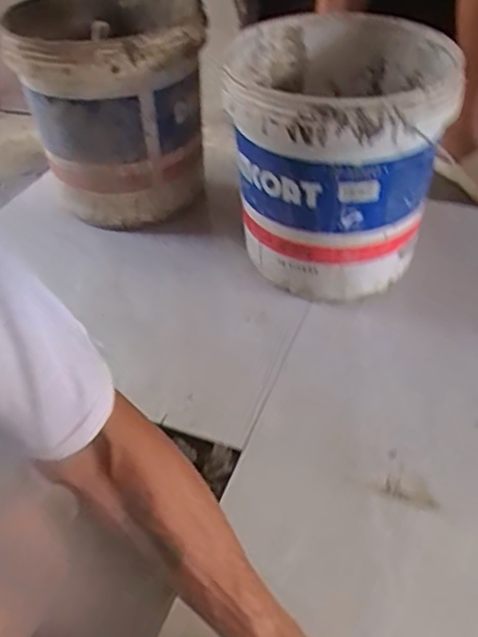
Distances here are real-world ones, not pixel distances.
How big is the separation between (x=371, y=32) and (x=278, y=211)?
1.054 ft

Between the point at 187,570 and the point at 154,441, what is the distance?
88mm

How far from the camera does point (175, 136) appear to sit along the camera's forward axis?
0.964 m

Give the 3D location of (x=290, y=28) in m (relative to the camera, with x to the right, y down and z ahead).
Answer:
(0.076, -0.433, 0.878)

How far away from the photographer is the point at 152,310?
0.933m

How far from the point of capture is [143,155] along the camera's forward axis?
0.942 metres

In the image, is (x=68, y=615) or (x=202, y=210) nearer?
(x=68, y=615)

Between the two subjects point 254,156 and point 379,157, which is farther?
point 254,156

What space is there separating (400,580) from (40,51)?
2.634 feet

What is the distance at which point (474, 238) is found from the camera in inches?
39.64

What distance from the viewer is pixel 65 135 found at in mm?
944

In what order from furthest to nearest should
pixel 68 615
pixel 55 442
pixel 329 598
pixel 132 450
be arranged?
1. pixel 329 598
2. pixel 68 615
3. pixel 132 450
4. pixel 55 442

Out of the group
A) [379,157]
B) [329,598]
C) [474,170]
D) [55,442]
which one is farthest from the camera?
[474,170]

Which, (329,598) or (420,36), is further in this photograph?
(420,36)

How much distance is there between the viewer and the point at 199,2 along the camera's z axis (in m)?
0.967

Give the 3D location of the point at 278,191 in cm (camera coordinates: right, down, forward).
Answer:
(5.2, -16.5, 78.1)

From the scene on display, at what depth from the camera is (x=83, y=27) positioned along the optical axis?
1.043 m

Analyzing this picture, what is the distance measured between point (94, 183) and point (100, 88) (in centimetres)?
19.7

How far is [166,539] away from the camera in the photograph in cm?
41.9

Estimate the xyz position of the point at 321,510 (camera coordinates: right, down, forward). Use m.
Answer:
(0.090, 0.207, 0.674)

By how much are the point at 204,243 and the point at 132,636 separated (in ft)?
2.101

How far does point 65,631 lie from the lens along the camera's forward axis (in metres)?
0.489

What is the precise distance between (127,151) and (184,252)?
0.612 ft
